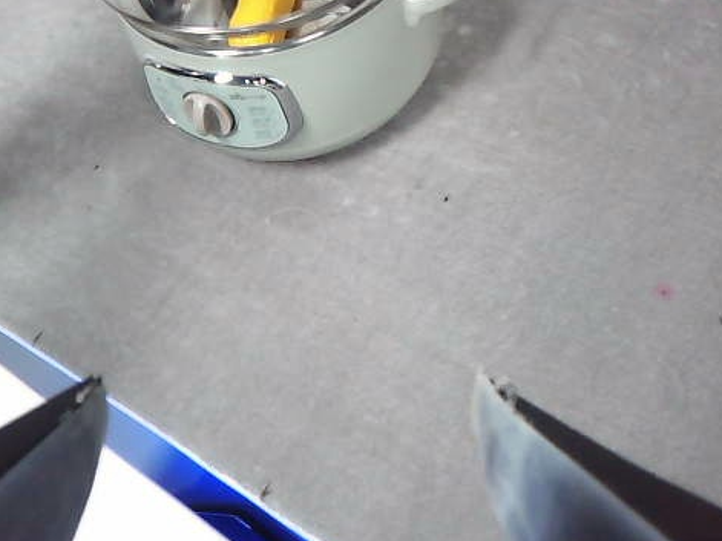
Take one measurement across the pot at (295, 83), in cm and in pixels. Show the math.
Real size ≈ 22.5 cm
Opposite edges: (126, 28), (442, 28)
Size in the image = 442 − 126 = 316 px
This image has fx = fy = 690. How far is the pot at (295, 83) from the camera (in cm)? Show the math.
Distance from the camera = focal length × real size ÷ size in the image = 690 × 22.5 ÷ 316 = 49.1 cm
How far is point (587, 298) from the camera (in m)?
0.462
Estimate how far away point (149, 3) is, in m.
0.514
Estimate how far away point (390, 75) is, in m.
0.494
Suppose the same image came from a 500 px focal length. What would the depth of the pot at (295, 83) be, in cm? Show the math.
Distance from the camera = focal length × real size ÷ size in the image = 500 × 22.5 ÷ 316 = 35.6 cm
